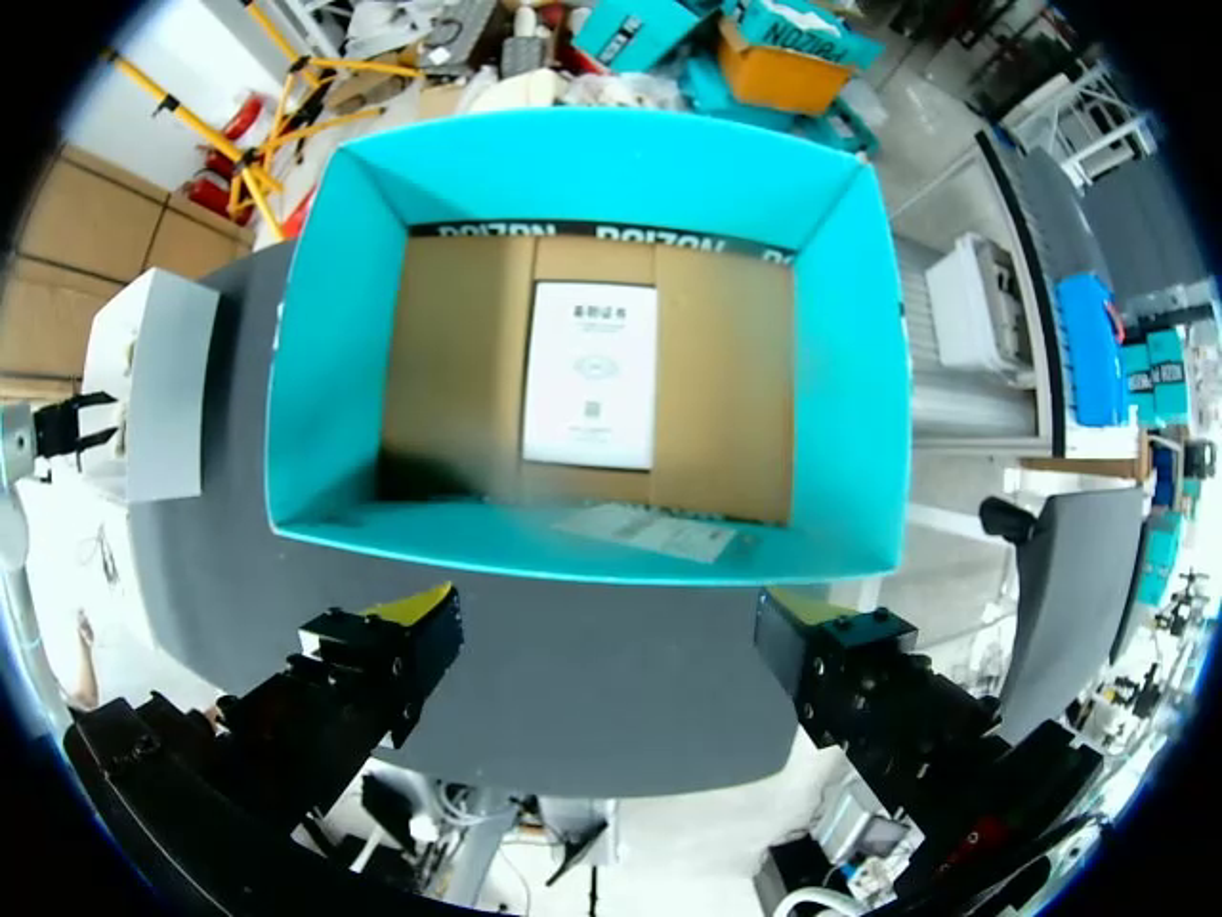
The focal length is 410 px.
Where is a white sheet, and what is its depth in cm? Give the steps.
Pixel: (594, 373)
Endpoints: (585, 468), (599, 283)
Span in pixels = √((599 − 585)² + (468 − 283)²) = 186 px
True span ≈ 16.6 cm
Depth = focal length × true span ÷ span in pixels = 410 × 16.6 ÷ 186 = 36.6 cm
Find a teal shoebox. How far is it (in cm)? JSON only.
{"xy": [575, 545], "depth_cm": 23.5}
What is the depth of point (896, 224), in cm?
34.1
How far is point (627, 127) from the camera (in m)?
0.206
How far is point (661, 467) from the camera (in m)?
0.345
